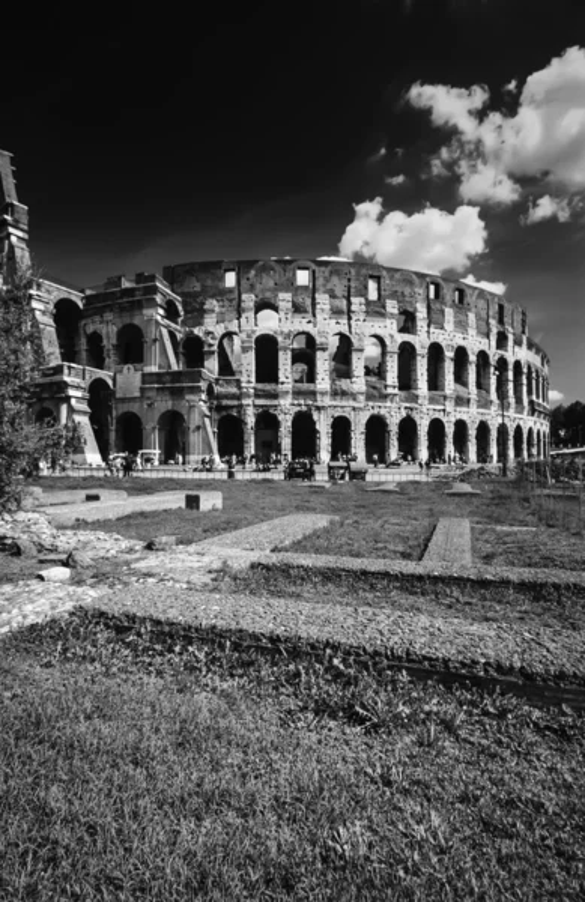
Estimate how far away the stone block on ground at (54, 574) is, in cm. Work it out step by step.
Endpoints: (37, 574), (70, 574)
True span ≈ 31.3 cm
Span in pixels = 70 - 37 = 33 px
Focal length ≈ 450 px
Depth = focal length × true span / span in pixels = 450 × 31.3 / 33 = 426.8 cm
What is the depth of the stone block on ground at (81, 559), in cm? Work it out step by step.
Endpoints: (64, 560), (94, 562)
True span ≈ 30.4 cm
Span in pixels = √((94 - 64)² + (562 - 560)²) = 30 px
Depth = focal length × true span / span in pixels = 450 × 30.4 / 30 = 456.0 cm
